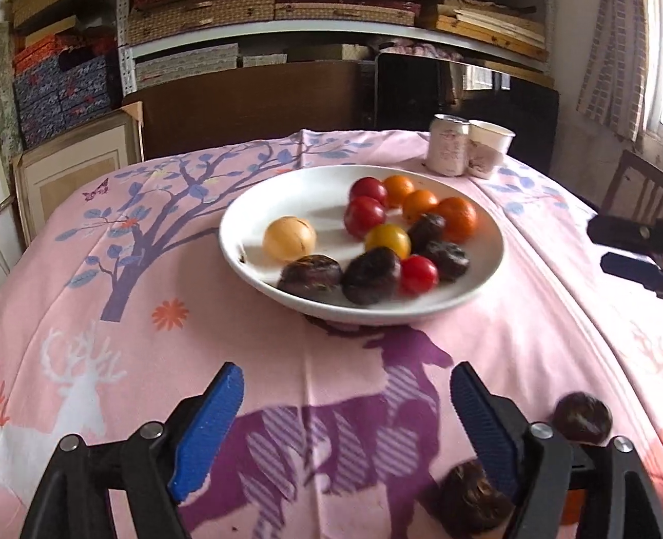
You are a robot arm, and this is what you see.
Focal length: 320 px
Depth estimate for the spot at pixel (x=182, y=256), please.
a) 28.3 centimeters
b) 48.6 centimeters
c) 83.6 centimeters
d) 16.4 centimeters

a

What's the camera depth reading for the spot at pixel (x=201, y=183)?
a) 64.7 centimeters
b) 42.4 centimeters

b

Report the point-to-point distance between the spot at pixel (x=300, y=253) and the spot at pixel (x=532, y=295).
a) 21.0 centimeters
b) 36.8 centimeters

a

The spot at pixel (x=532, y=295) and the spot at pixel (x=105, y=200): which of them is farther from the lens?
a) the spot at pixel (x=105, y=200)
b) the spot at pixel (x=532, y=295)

a

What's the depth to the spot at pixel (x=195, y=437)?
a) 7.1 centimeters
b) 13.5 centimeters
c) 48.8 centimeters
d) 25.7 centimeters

a

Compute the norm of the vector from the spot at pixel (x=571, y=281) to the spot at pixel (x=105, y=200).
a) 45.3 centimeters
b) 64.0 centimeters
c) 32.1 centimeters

b

